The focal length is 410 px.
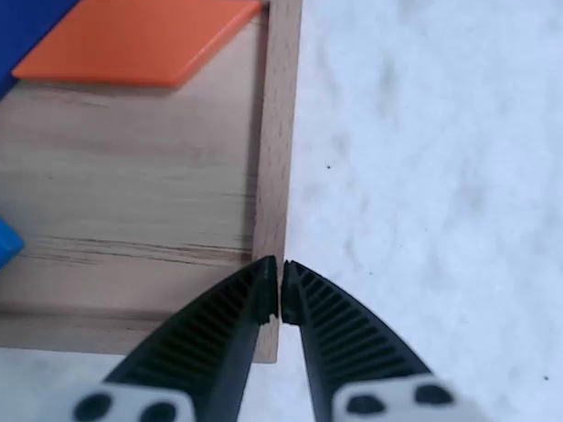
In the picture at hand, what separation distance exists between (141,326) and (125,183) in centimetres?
4.7

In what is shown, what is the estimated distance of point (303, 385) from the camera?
0.143 metres

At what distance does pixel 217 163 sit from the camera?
0.432ft

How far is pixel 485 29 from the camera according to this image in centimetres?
12.6

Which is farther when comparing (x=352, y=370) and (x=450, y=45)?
(x=450, y=45)

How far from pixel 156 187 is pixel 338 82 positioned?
0.220ft

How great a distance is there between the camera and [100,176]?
5.28 inches

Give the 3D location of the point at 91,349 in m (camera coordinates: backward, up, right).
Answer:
(-0.135, -0.045, -0.061)

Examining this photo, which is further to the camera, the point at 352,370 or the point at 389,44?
the point at 389,44

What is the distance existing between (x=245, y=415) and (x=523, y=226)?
4.50 inches

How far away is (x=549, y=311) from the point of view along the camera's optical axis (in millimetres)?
138

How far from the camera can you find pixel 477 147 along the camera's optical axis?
0.131 metres

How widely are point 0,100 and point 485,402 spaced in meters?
0.187

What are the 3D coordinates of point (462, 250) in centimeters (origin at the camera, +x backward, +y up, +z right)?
(-13.6, -1.3, 6.1)

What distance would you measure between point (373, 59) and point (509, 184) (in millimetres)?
60

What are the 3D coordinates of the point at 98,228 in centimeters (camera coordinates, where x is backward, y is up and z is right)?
(-13.5, -0.6, -5.9)

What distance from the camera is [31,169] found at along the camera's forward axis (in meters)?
0.133

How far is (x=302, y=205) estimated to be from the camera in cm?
13.5

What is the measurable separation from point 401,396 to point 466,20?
112mm

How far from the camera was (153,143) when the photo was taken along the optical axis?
5.16 inches
